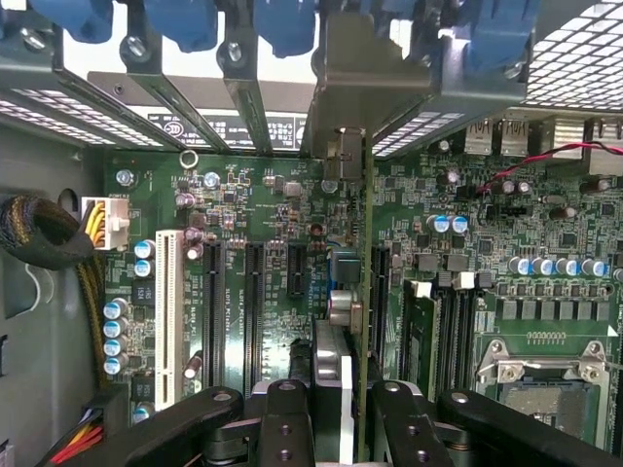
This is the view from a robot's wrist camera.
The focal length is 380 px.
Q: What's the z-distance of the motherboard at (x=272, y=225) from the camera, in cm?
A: 19.2 centimeters.
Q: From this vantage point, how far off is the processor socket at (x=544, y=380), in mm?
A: 204 millimeters.
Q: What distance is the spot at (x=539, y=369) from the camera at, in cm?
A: 20.4 centimeters.
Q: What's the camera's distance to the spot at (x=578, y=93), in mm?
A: 142 millimeters.
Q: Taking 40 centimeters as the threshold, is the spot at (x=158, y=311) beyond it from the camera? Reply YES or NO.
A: NO.
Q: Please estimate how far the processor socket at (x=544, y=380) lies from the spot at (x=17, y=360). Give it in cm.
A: 24.5 centimeters.
